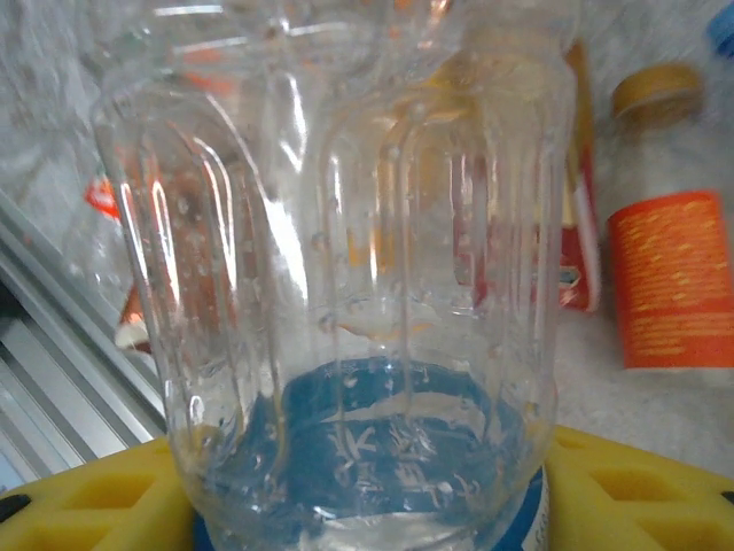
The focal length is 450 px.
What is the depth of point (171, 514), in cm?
6.4
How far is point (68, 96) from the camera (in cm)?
34.8
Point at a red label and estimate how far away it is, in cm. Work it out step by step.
Position in the image: (669, 240)
Edges: (665, 197), (681, 366)
Span in the image = sqrt((681 - 665)**2 + (366 - 197)**2) = 170 px
Physical span ~ 7.3 cm
Distance from the camera = focal length * physical span / span in the image = 450 * 7.3 / 170 = 19.3 cm
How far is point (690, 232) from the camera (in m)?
0.189
